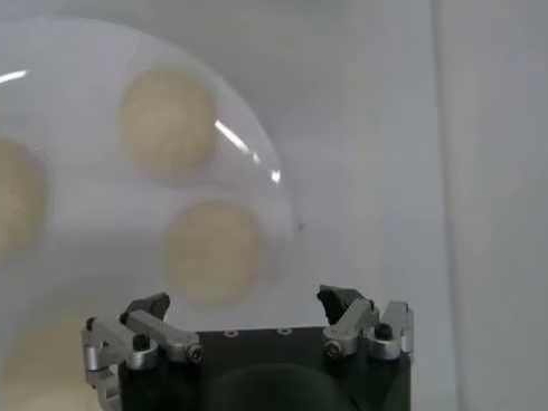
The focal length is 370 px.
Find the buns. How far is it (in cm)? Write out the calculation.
Location: (211, 248)
Edge pixels: (212, 200), (212, 304)
Apparent size = 304 − 200 = 104 px
Actual size ≈ 9.0 cm
Distance = focal length × actual size ÷ apparent size = 370 × 9.0 ÷ 104 = 32.0 cm
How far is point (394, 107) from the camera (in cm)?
44.1
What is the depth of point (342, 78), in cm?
41.4
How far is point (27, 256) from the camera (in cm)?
26.5
